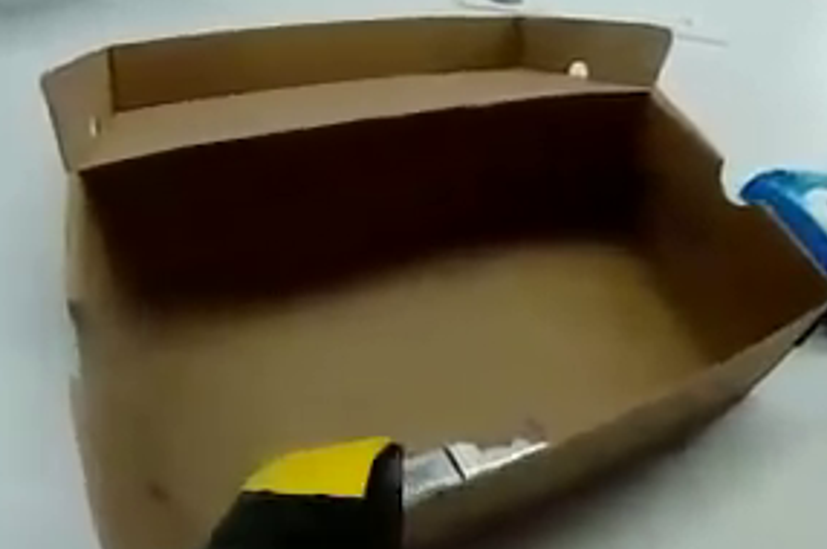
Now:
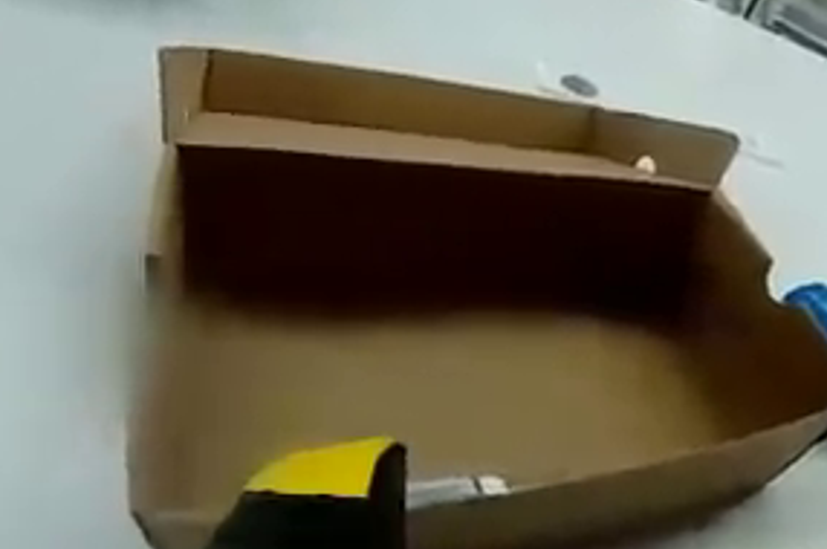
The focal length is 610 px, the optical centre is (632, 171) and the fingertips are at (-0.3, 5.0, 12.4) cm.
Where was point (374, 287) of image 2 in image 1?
[314, 258]
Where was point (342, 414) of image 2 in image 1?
[301, 402]
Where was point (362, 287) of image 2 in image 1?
[302, 261]
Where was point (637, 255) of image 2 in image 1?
[581, 170]
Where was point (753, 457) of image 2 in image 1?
[734, 373]
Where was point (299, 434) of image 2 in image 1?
[264, 432]
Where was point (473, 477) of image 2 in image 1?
[446, 446]
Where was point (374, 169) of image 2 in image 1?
[294, 139]
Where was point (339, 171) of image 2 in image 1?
[258, 151]
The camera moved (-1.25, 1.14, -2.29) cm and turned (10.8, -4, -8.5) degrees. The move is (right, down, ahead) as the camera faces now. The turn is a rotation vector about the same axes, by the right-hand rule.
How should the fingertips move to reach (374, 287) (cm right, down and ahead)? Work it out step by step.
Match in image 1: (314, 258)
Lens distortion: too large to triangulate
Estimated depth ≈ 28.7 cm
Right of the camera ≈ -13.1 cm
Down from the camera ≈ 5.9 cm
Offset = (right, down, depth) − fingertips = (-13.1, 5.9, 28.7) − (-0.3, 5.0, 12.4) = (-12.8, 0.9, 16.3) cm
Between the fingers? no
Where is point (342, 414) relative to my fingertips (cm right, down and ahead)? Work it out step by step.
Match in image 1: (301, 402)
Lens distortion: too large to triangulate
Estimated depth ≈ 22.9 cm
Right of the camera ≈ -12.6 cm
Down from the camera ≈ 10.6 cm
Offset = (right, down, depth) − fingertips = (-12.6, 10.6, 22.9) − (-0.3, 5.0, 12.4) = (-12.3, 5.6, 10.5) cm
Between the fingers? no
